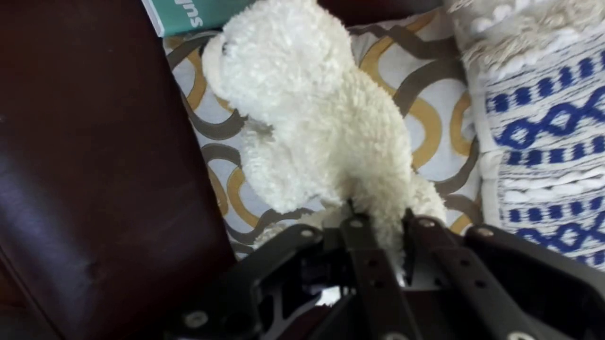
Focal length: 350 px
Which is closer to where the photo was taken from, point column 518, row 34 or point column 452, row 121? point column 518, row 34
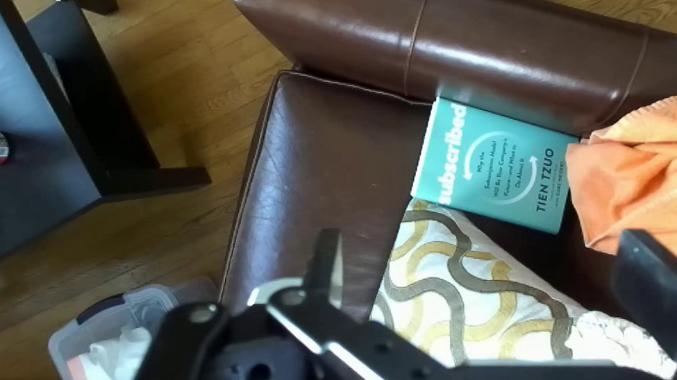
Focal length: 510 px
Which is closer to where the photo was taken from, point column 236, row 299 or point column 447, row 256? point column 447, row 256
